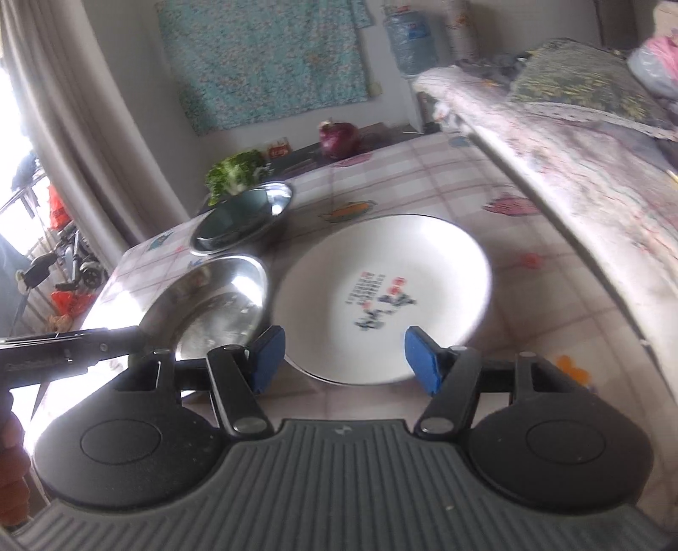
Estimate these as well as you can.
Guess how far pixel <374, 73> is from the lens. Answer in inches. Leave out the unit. 71.5
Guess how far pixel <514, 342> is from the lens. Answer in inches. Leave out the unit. 8.1
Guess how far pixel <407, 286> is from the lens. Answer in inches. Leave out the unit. 11.2
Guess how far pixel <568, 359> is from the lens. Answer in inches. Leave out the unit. 6.9
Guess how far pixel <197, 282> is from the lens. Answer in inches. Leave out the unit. 14.2
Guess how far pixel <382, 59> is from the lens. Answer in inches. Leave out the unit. 69.0
